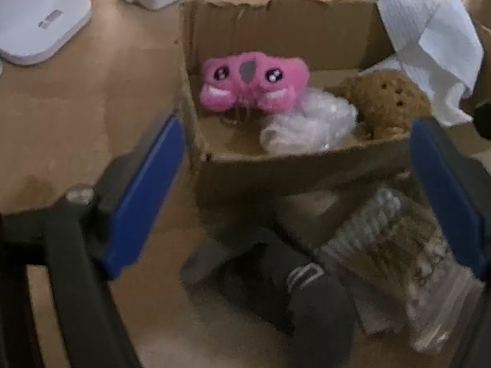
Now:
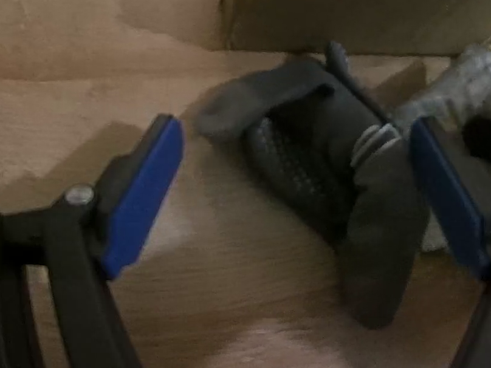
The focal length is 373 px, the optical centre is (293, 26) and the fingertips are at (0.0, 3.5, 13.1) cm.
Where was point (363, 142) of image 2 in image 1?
[292, 278]
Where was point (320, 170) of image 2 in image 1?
[271, 294]
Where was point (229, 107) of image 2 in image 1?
[200, 261]
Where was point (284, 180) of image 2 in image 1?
[245, 302]
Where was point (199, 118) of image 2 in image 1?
[181, 271]
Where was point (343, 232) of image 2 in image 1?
[291, 334]
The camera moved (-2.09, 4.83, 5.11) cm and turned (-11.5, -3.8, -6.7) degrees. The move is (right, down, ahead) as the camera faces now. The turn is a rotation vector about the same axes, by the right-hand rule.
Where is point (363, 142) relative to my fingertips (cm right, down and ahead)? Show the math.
Match in image 1: (292, 278)
Lens distortion: too large to triangulate
Depth ≈ 11.1 cm
Right of the camera ≈ 2.2 cm
Down from the camera ≈ 3.6 cm
From the fingertips = (right, down, depth) - fingertips = (2.2, 3.6, 11.1) - (0.0, 3.5, 13.1) = (2.2, 0.1, -2.0) cm
Is that point where the fingertips would close? maybe
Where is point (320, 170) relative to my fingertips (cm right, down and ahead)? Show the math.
Match in image 1: (271, 294)
Lens distortion: too large to triangulate
Depth ≈ 12.0 cm
Right of the camera ≈ 0.9 cm
Down from the camera ≈ 4.9 cm
From the fingertips = (right, down, depth) - fingertips = (0.9, 4.9, 12.0) - (0.0, 3.5, 13.1) = (0.9, 1.4, -1.1) cm
Is that point where the fingertips would close? maybe
